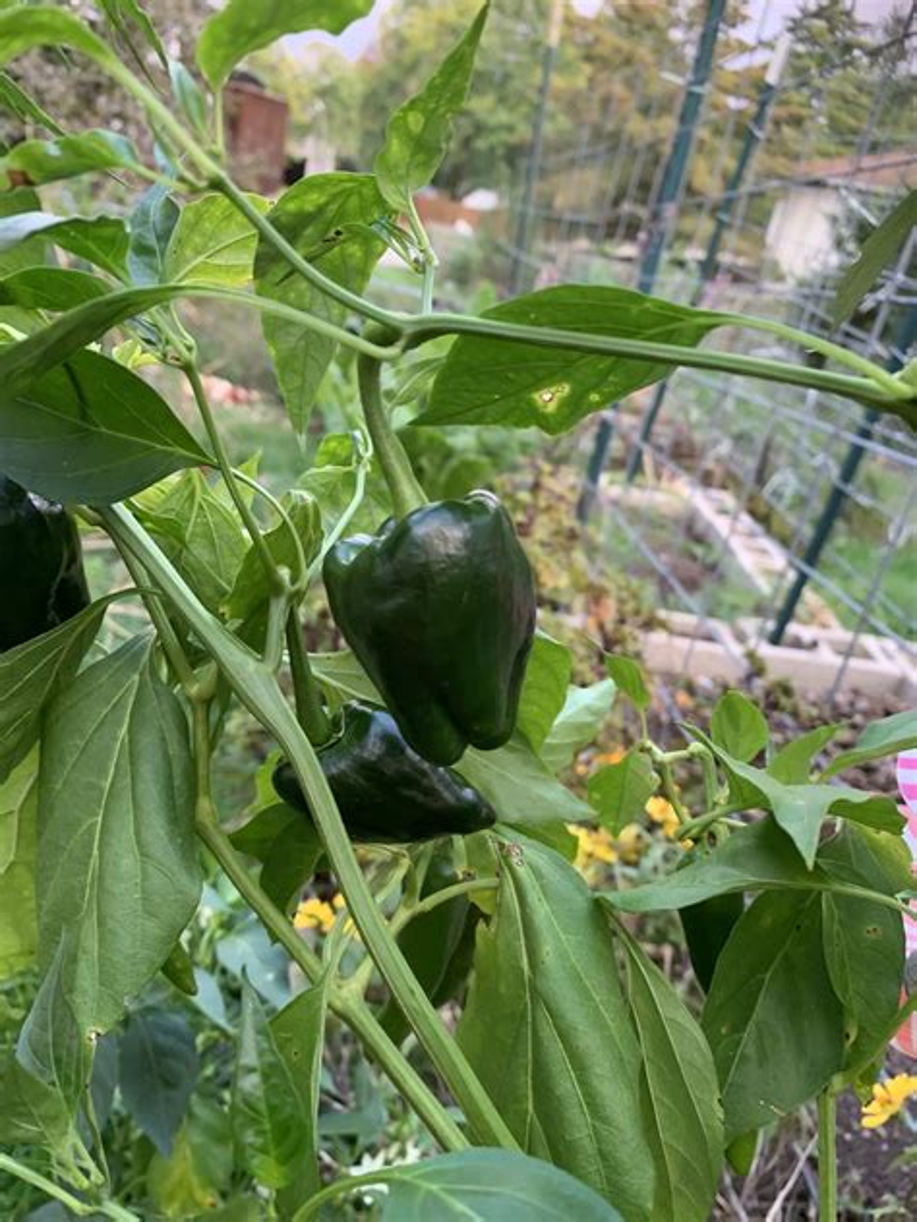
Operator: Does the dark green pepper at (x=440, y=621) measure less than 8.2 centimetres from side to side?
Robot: Yes
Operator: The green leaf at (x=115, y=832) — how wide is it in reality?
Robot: Approximately 4.9 centimetres
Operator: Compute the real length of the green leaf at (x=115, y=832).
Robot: Approximately 12.4 centimetres
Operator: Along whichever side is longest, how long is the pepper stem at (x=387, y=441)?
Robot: Approximately 5.0 centimetres
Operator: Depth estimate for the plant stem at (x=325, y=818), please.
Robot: Approximately 49.2 centimetres
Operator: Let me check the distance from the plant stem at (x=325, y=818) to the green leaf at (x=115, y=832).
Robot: Approximately 8.0 centimetres
